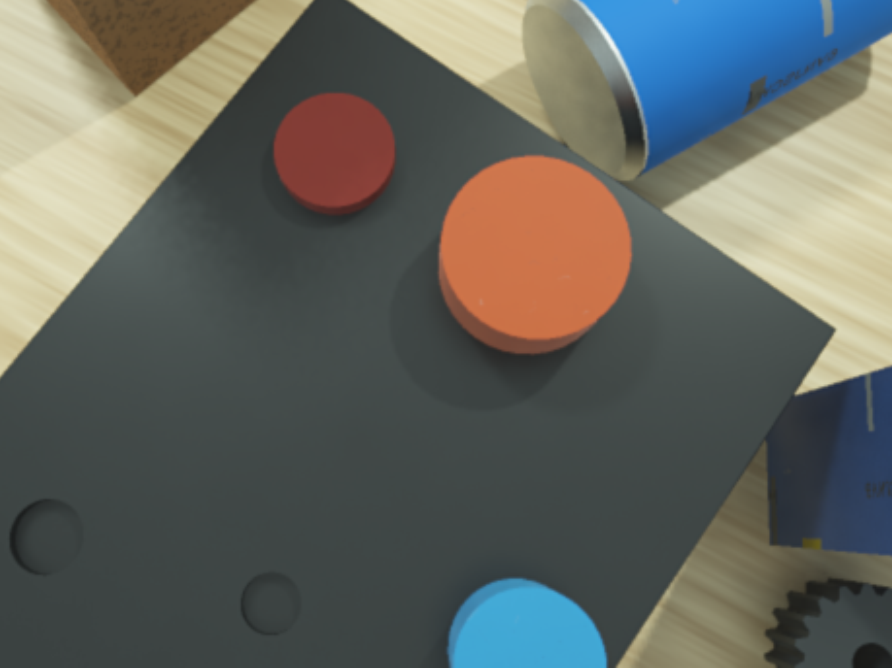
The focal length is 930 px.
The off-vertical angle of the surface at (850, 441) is 0 degrees.
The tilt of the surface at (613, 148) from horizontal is 90 degrees.
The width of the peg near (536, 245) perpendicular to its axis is 0.044 metres.
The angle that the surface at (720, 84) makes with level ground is 52 degrees.
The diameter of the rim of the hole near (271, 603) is 0.014 metres.
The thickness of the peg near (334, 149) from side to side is 0.030 metres.
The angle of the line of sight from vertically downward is 11 degrees.
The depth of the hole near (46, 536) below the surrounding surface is 0.004 metres.
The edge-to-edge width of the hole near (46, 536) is 0.018 metres.
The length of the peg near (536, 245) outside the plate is 0.020 metres.
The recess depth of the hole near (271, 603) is 0.003 metres.
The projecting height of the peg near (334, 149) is 0.006 metres.
